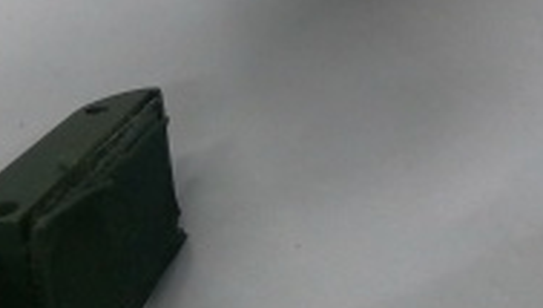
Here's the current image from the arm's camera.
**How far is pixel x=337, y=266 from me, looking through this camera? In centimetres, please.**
9.9 cm

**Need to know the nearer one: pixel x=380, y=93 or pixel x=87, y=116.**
pixel x=87, y=116

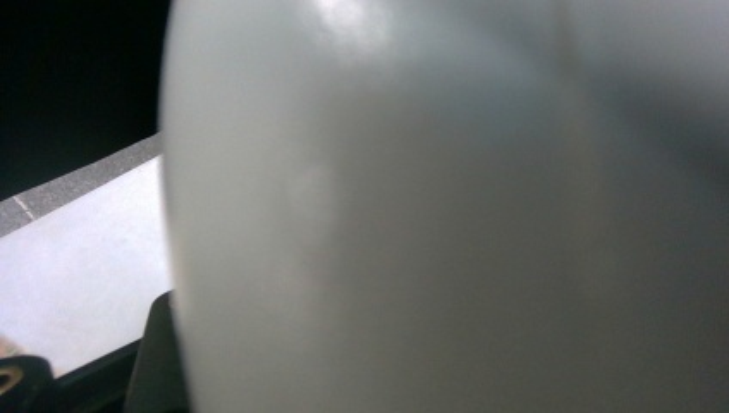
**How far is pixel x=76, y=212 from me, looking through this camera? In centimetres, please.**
37.9 cm

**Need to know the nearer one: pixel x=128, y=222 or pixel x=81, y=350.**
pixel x=81, y=350

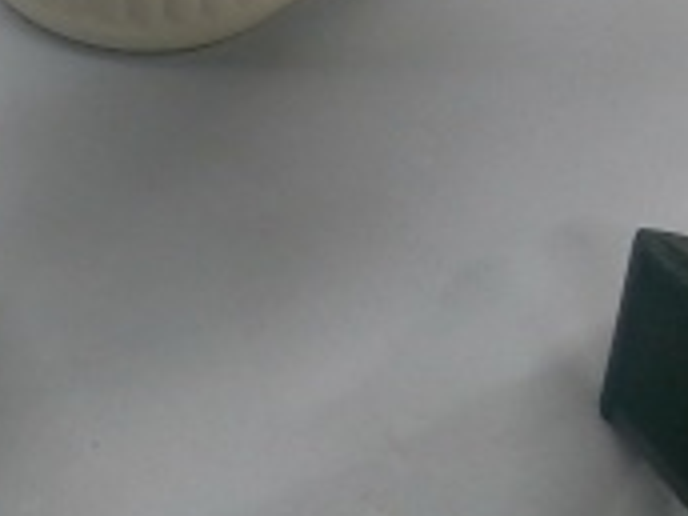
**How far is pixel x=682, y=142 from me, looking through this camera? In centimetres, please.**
12.8 cm

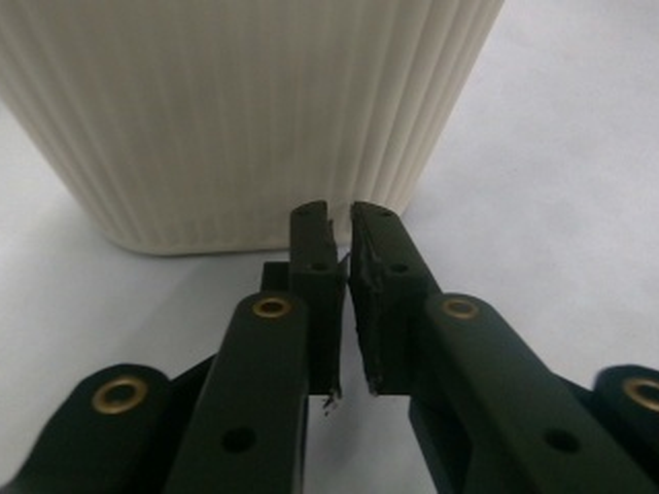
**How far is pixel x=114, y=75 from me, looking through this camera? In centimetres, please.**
7.5 cm

